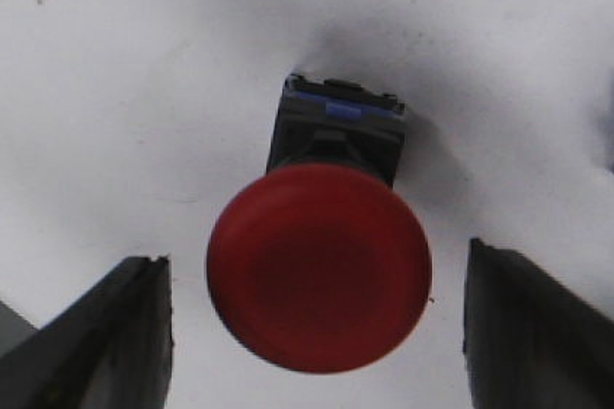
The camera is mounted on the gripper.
the red button at 319,256 real width: 0.04 meters
distance camera to the red button at 319,256: 0.12 meters
